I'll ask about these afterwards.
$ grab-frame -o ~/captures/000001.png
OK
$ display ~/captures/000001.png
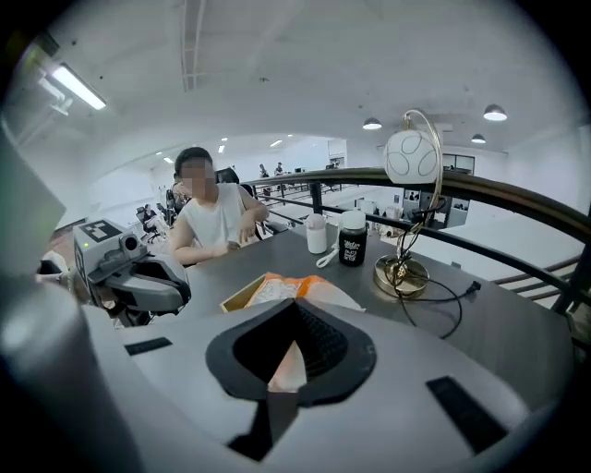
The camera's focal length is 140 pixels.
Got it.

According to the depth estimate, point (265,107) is 2.60 meters from the camera.
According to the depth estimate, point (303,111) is 2.95 meters from the camera.
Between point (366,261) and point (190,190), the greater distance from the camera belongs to point (190,190).
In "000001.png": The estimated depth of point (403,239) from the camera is 0.29 meters.
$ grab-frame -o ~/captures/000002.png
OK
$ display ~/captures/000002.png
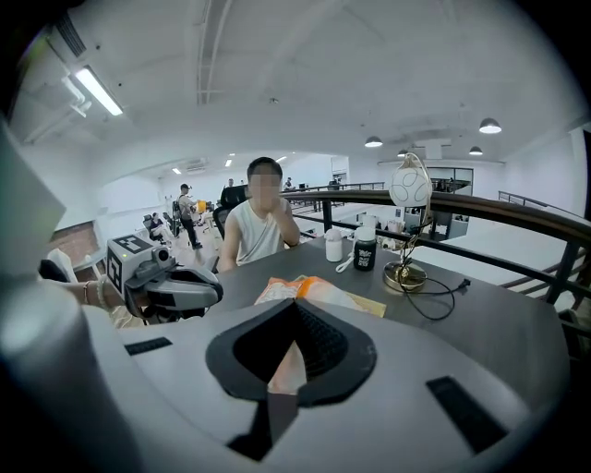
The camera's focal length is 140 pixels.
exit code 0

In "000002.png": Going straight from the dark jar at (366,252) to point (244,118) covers 3.81 meters.
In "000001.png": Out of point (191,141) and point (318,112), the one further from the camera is point (318,112).
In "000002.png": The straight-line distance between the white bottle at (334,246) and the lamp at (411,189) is 0.34 meters.
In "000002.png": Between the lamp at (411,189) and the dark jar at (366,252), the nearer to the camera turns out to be the lamp.
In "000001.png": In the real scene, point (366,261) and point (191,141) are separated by 4.14 meters, point to point.
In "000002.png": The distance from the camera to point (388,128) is 3.61 meters.
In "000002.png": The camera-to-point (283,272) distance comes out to 0.55 meters.
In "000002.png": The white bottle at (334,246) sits 0.56 meters from the camera.
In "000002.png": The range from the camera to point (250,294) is 0.44 meters.
